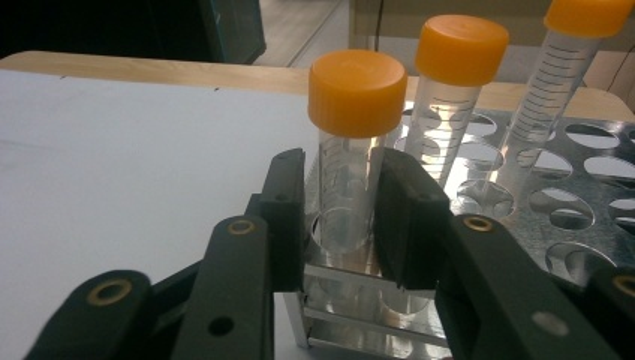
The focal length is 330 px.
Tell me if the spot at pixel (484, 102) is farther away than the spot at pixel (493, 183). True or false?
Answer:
true
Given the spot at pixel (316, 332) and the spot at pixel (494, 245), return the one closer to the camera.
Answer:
the spot at pixel (494, 245)
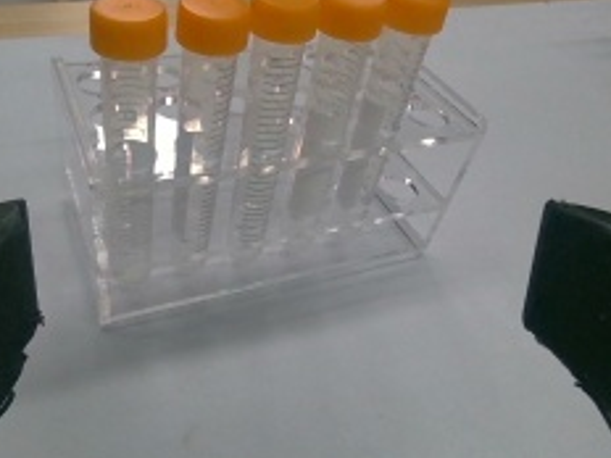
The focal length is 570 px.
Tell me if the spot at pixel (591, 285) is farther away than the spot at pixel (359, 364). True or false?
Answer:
false
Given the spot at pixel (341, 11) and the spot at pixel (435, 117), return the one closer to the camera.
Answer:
the spot at pixel (341, 11)
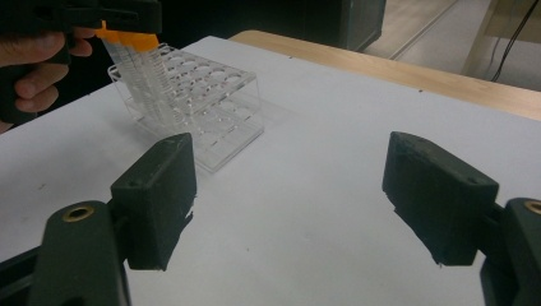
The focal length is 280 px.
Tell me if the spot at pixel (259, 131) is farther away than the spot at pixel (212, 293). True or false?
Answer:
true
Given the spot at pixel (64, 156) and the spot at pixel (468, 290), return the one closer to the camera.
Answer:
the spot at pixel (468, 290)
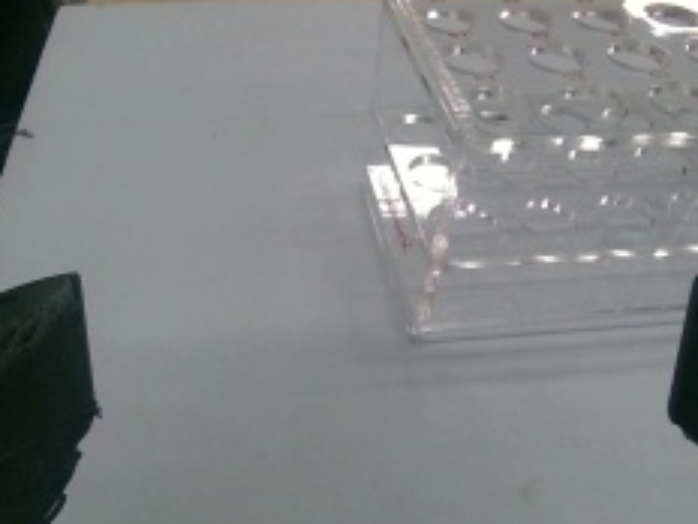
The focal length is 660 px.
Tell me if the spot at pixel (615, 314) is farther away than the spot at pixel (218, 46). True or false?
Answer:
false
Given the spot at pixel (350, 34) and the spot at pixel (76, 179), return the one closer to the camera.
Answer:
the spot at pixel (76, 179)
